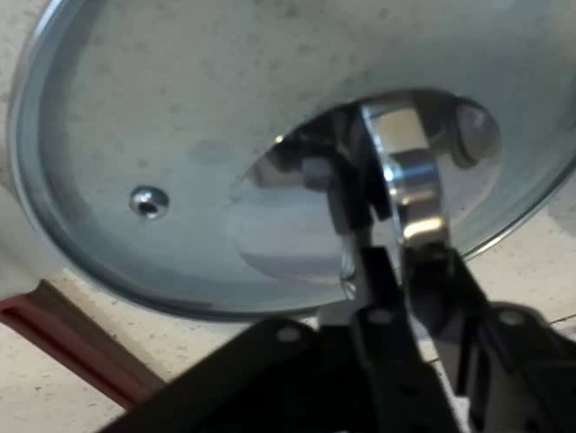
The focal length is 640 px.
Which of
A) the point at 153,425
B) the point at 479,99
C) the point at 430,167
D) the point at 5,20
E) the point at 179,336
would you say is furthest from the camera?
the point at 179,336

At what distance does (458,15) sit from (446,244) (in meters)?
0.06

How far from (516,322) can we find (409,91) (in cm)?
7.7

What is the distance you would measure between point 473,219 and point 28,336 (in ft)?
0.52

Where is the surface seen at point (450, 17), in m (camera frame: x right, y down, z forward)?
(0.041, -0.051, 0.163)

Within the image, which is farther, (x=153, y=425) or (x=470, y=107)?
(x=470, y=107)

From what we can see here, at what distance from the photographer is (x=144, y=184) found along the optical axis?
0.18 m

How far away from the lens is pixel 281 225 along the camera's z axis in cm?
20.4

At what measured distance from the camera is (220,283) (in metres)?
0.23

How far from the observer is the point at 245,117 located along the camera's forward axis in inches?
6.77

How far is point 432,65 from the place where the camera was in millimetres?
174

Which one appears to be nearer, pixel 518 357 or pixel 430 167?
pixel 518 357

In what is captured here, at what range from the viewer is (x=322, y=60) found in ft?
0.54

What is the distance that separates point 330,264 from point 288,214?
3.0 cm

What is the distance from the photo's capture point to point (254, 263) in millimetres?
220

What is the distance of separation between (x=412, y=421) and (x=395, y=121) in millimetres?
94

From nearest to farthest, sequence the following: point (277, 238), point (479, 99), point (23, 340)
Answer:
point (479, 99), point (277, 238), point (23, 340)

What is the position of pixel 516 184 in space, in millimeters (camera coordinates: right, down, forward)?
(79, -11, 222)

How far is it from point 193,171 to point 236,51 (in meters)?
0.04

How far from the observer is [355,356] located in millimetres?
118

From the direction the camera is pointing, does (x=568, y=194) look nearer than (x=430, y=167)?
No

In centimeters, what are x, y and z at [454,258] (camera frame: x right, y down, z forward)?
(4.1, 1.1, 15.9)

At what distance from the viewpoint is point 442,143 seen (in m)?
0.19
